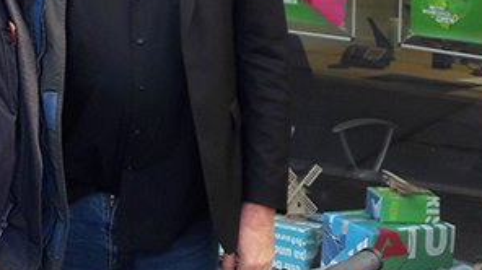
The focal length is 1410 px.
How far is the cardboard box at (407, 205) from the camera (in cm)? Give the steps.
Opposite edges: (365, 204), (440, 207)
True size ≈ 25.9 cm
Size in the image = √((440 − 365)² + (207 − 204)²) = 75 px
Depth = focal length × true size / size in the image = 1410 × 25.9 / 75 = 486.9 cm
